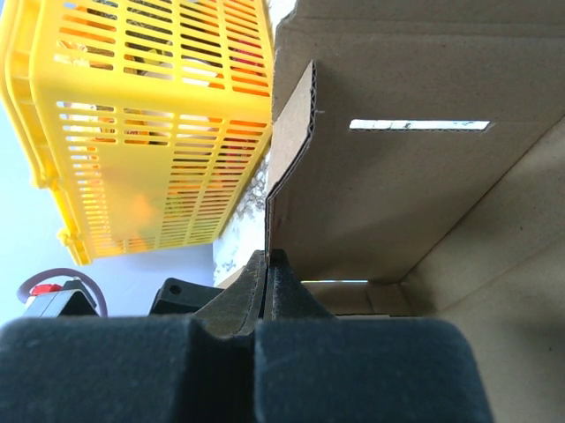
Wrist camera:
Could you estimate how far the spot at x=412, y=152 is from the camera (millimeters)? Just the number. 123
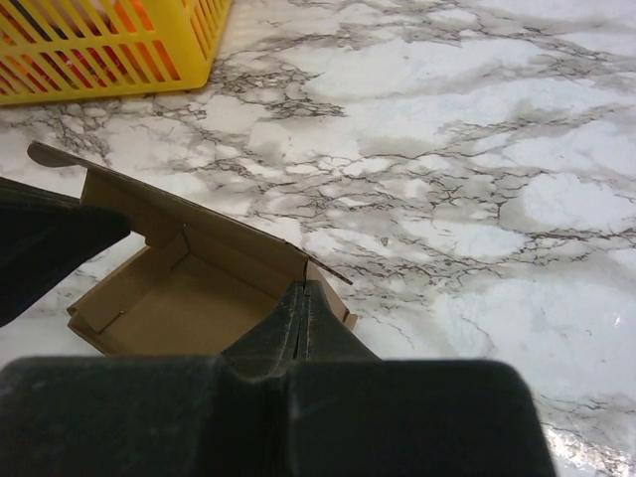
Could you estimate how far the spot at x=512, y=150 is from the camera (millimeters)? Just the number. 272
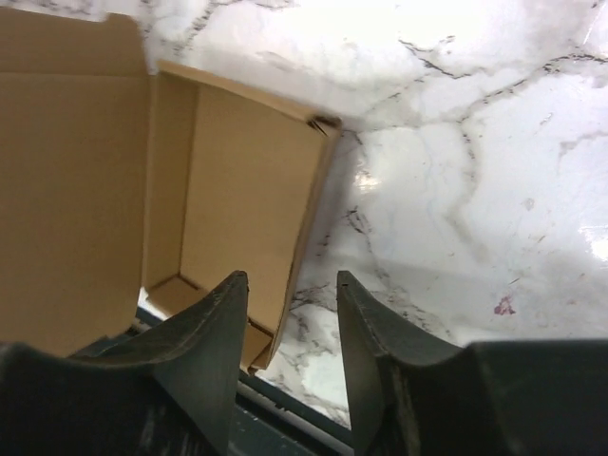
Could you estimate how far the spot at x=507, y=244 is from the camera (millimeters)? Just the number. 140
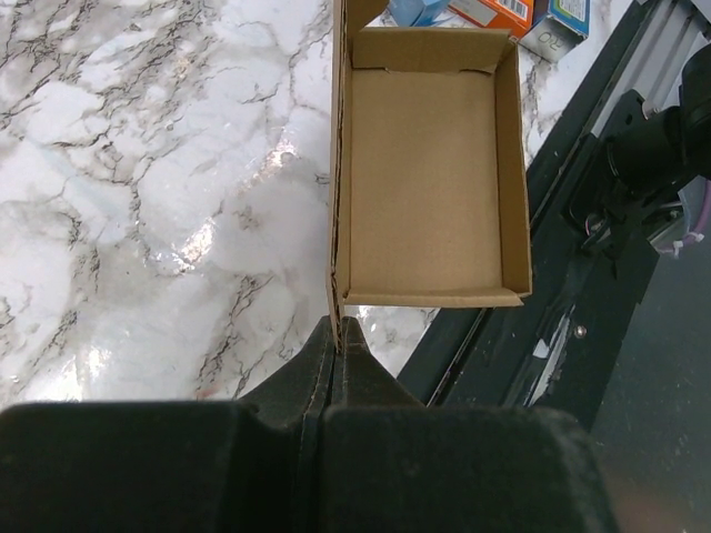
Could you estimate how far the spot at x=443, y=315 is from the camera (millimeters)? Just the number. 318
